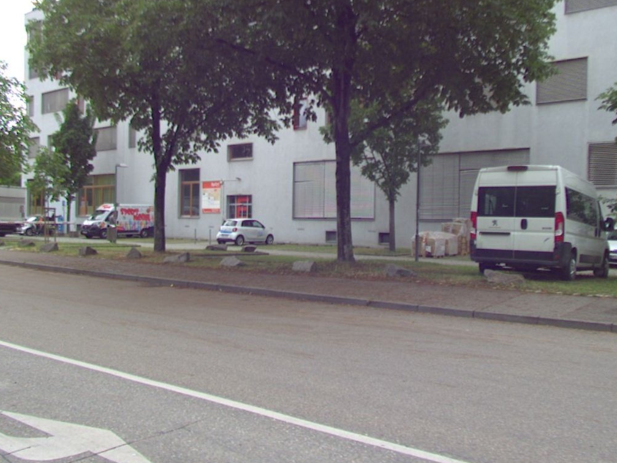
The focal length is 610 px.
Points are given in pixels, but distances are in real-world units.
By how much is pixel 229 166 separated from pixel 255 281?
26.8m

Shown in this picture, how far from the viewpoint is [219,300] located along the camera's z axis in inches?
488

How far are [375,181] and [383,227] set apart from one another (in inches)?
207

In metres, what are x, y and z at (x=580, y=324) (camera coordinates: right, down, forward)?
(3.90, 1.30, 9.05)

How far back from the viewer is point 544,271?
14025mm

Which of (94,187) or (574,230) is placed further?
(94,187)

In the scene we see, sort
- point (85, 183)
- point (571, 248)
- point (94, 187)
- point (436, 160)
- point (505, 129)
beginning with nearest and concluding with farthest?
point (571, 248) → point (505, 129) → point (436, 160) → point (85, 183) → point (94, 187)

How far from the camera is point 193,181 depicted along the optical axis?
149ft

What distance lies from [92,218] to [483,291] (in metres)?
36.1

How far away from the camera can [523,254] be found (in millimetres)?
13427

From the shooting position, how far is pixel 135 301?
12.2m

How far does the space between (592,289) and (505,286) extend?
156 centimetres

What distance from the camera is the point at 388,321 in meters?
9.80

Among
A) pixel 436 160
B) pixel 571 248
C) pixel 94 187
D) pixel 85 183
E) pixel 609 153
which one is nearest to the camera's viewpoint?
pixel 571 248

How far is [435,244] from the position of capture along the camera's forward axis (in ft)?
87.4

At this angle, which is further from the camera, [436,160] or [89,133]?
[89,133]

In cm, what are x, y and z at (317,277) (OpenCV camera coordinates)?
(22, 111, 1515)

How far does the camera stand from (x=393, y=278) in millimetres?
14060

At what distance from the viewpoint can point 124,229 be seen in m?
43.0

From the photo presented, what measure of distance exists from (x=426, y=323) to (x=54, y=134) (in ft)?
170

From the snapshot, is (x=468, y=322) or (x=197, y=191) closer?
(x=468, y=322)

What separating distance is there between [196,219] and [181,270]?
84.3 ft

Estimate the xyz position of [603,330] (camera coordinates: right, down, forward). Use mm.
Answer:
(4123, 1349, 8851)
